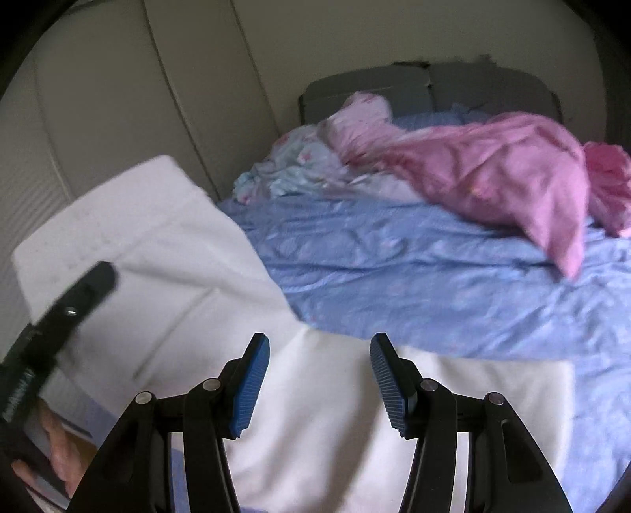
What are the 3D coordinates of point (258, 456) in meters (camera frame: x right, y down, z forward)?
(-0.075, 0.228, 0.228)

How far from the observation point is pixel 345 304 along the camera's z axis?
0.368 metres

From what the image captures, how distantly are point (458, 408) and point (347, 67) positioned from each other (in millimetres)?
2010

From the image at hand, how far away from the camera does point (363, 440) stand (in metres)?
0.219

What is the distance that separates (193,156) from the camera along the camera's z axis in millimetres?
1286

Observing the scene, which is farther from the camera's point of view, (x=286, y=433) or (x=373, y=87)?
(x=373, y=87)

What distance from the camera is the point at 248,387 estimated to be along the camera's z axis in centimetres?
8.1

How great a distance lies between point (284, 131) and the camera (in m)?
1.952

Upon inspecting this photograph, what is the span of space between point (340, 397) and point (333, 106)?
1.687m

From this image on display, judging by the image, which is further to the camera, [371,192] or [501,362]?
[371,192]

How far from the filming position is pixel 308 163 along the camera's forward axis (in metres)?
0.784

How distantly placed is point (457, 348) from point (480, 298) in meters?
0.091

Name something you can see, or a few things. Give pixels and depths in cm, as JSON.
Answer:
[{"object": "cream pants", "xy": [355, 414], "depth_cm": 24.4}]

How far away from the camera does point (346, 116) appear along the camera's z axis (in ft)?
2.544

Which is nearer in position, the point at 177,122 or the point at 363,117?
the point at 363,117

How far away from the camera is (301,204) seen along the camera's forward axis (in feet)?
2.102

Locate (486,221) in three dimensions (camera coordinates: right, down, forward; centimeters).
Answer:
(31.3, -9.2, 37.0)

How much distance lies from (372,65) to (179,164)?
4.854 feet
